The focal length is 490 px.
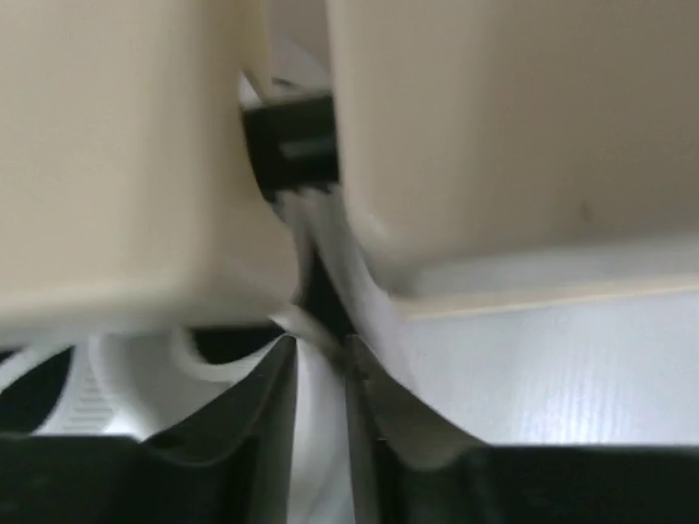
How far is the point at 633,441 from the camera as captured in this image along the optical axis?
0.237 metres

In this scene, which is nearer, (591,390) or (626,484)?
(626,484)

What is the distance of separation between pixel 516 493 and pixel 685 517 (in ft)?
0.034

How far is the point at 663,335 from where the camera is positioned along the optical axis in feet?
0.791

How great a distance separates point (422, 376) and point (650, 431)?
0.364ft

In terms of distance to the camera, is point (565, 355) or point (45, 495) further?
point (565, 355)

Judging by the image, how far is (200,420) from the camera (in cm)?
8.1

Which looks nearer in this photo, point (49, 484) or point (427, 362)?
point (49, 484)

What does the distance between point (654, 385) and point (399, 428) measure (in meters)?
0.214

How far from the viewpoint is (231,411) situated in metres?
0.086

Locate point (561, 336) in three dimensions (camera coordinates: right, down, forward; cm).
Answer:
(10.6, 3.7, 24.7)

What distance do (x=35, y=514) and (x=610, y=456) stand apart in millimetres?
38

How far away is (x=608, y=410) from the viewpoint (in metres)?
0.240

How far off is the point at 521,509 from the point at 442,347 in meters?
0.228

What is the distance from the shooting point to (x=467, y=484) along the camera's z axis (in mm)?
32

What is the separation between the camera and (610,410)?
0.240 meters

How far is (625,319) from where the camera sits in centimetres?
24.4

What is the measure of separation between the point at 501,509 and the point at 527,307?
0.771 ft

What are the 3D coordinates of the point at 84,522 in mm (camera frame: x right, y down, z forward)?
(-16, 16, 29)

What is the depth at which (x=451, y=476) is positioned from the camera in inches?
1.35

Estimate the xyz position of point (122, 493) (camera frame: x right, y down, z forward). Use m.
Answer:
(-0.014, 0.015, 0.030)
